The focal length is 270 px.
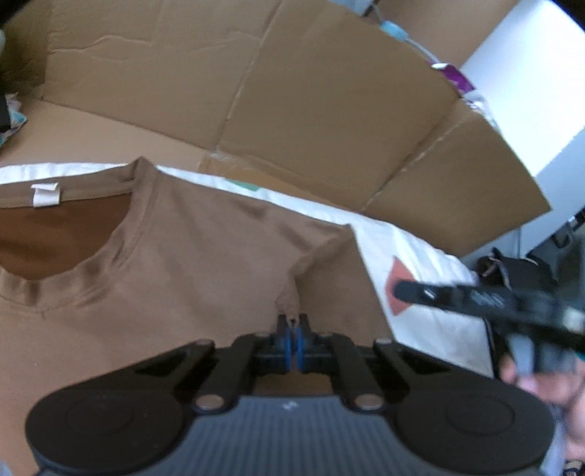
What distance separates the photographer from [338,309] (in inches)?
8.63

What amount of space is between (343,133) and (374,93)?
2.22 inches

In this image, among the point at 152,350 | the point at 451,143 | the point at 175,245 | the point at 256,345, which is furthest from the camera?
the point at 451,143

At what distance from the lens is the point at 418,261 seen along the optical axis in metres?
0.32

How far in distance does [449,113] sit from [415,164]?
0.07 m

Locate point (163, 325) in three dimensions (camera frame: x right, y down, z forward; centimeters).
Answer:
(-7.8, 4.2, 15.4)

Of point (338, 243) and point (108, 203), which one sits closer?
point (108, 203)

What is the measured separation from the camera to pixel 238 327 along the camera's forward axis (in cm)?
17.6

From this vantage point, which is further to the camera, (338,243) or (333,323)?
(338,243)

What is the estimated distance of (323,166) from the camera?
11.67 inches

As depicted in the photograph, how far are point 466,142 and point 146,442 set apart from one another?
12.79 inches

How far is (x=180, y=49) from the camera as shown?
0.19 m

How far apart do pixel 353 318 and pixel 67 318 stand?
0.21m

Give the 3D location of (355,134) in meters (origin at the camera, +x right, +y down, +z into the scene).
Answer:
(0.069, -0.128, 0.258)

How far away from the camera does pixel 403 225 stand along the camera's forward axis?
13.90 inches

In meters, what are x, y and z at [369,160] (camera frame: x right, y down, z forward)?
(0.091, -0.109, 0.283)

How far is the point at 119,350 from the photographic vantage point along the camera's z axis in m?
0.13

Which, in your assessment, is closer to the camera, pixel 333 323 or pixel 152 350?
pixel 152 350

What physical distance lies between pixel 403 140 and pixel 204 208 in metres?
0.21

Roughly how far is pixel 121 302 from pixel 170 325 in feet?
0.12

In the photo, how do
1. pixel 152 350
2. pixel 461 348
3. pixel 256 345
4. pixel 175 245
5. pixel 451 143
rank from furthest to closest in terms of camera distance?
pixel 461 348
pixel 451 143
pixel 175 245
pixel 152 350
pixel 256 345

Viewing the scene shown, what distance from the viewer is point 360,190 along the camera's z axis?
320 mm

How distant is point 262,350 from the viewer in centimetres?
9.6
